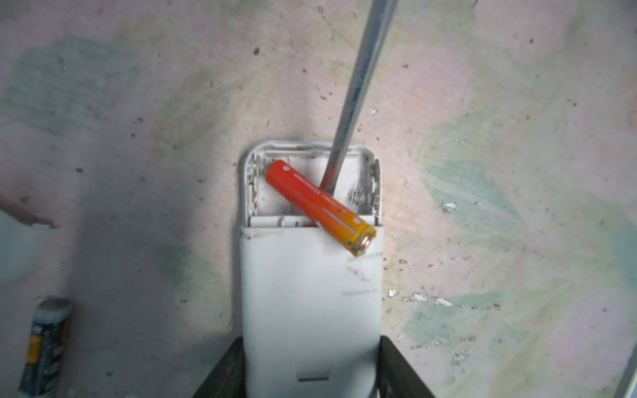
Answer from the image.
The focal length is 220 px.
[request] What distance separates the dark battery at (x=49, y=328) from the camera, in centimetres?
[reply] about 8 cm
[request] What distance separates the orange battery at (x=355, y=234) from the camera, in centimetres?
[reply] about 7 cm
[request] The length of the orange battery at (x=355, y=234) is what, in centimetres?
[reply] about 4 cm
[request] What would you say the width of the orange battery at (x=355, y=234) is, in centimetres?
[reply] about 1 cm
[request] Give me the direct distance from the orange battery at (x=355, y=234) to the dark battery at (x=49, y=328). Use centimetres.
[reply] about 12 cm
